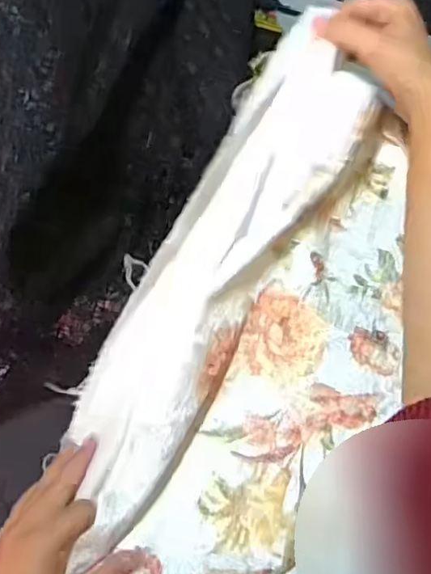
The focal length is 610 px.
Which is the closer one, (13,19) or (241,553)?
(13,19)

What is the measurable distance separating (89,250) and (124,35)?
0.16m

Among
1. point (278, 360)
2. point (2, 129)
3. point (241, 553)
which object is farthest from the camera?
point (278, 360)

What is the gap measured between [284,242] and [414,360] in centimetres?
13.9

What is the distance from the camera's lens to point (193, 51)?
0.52m

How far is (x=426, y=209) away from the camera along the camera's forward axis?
431 millimetres

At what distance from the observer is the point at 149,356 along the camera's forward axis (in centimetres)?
45.6

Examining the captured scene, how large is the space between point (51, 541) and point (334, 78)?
39.5cm

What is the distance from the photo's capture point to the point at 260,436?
1.566 feet

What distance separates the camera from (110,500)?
0.43 meters

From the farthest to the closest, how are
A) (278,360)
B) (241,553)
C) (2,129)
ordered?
(278,360), (241,553), (2,129)

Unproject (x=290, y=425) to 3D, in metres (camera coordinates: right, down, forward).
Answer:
(0.058, 0.107, 0.474)

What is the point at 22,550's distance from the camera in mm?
417

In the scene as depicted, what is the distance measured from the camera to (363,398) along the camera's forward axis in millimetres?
476

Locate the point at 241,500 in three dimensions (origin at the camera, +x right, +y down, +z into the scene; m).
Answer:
(0.019, 0.161, 0.460)

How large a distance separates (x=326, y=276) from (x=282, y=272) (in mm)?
37

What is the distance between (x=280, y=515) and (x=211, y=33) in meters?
0.40

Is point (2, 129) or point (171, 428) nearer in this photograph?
point (2, 129)

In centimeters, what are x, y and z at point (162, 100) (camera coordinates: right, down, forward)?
(-4.3, -15.2, 49.7)

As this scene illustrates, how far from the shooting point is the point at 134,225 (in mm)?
513

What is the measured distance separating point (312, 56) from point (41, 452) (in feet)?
1.25

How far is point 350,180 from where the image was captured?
524mm

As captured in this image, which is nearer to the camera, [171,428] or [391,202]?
[171,428]
